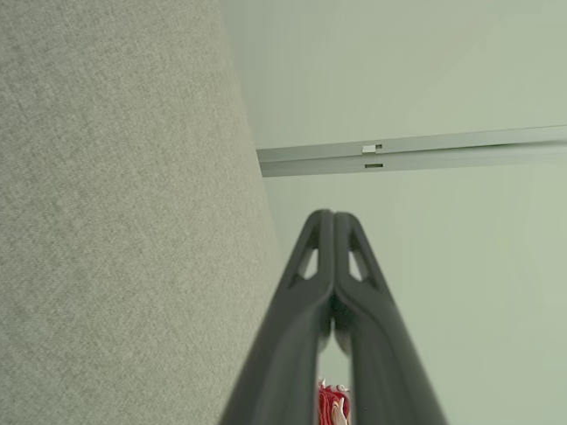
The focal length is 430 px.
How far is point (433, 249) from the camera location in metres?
0.837

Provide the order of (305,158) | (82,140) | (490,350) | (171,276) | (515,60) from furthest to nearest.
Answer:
(490,350) > (305,158) > (515,60) > (171,276) > (82,140)

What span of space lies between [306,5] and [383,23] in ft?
0.378

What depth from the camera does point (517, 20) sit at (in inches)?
23.11

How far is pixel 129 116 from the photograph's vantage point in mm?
215

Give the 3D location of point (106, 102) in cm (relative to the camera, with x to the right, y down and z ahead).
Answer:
(-7.9, -4.9, 19.8)

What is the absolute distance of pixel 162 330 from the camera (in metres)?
0.236

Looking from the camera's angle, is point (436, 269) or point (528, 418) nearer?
point (436, 269)

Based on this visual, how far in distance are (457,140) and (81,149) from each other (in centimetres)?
64.6

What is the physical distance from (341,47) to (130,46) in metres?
0.485

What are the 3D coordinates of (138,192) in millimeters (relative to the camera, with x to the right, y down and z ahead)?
(-72, -10, 221)

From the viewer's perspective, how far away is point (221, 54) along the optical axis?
0.348 meters

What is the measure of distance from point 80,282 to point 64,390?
1.63 inches

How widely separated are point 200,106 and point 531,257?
2.536ft

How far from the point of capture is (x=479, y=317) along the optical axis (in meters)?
0.920

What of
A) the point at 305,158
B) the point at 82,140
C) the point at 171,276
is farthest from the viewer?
the point at 305,158

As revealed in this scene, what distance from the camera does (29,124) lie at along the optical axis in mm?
159

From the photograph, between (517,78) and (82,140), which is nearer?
(82,140)

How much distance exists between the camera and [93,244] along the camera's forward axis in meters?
0.188

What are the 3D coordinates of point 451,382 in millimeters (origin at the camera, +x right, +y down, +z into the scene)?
(421, 429, 1051)

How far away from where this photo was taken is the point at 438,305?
0.916m

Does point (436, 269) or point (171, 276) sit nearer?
point (171, 276)

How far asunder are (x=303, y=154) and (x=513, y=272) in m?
0.495
